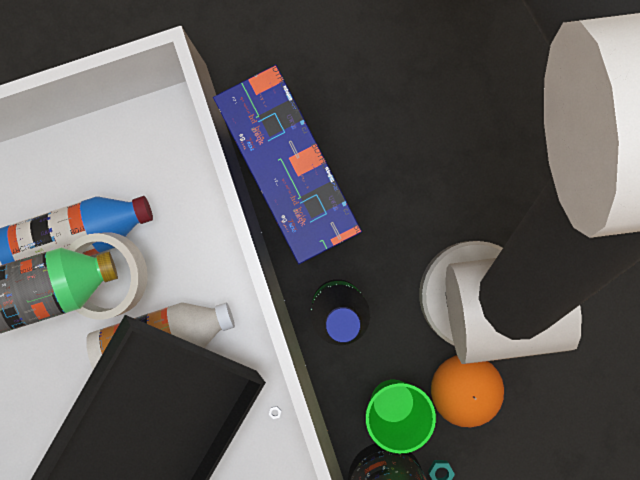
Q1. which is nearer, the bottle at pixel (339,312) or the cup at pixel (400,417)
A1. The bottle.

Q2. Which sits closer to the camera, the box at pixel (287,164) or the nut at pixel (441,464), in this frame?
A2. The box.

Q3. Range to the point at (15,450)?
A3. 939 mm.

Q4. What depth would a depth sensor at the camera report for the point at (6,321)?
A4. 798 mm.

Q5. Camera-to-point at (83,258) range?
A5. 822 mm.

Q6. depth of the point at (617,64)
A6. 310 mm.

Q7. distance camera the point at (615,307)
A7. 943 mm.

